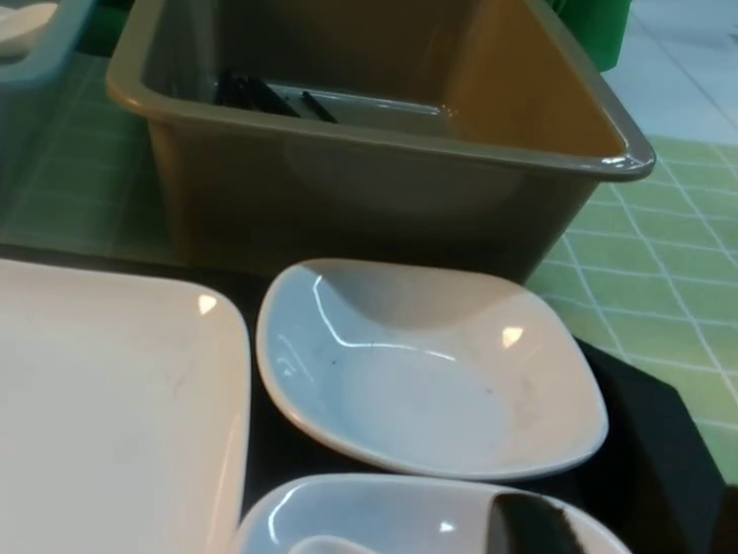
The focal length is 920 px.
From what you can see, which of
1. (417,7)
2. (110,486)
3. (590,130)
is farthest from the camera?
(417,7)

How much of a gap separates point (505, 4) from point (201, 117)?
0.312 m

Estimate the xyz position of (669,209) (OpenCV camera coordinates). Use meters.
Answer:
(0.188, -0.042, 0.597)

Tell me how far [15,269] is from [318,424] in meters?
0.148

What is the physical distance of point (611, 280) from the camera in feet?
1.674

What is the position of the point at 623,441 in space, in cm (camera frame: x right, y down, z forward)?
(9.4, 6.1, 34.6)

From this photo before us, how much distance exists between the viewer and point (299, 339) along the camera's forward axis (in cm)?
36.7

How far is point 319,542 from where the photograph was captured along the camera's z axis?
28.0 cm

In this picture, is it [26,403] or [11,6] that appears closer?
[26,403]

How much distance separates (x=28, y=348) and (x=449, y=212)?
7.36 inches

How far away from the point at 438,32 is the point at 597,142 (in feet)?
0.762

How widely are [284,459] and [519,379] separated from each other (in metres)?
0.113

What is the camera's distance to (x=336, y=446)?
1.017ft

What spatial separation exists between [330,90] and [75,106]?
18.0 centimetres

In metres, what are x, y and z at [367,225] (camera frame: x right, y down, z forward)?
(-0.001, -0.023, 0.414)

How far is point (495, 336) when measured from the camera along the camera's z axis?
40.3cm

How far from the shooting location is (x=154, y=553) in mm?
281

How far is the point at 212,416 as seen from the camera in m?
0.331

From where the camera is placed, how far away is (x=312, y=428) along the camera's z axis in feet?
1.030

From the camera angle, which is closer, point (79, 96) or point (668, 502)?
point (668, 502)

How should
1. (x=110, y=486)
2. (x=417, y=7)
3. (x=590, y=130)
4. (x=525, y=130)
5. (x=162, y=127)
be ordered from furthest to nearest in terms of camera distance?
(x=417, y=7), (x=525, y=130), (x=590, y=130), (x=162, y=127), (x=110, y=486)

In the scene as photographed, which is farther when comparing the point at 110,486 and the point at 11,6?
the point at 11,6

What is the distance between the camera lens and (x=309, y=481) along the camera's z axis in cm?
28.4
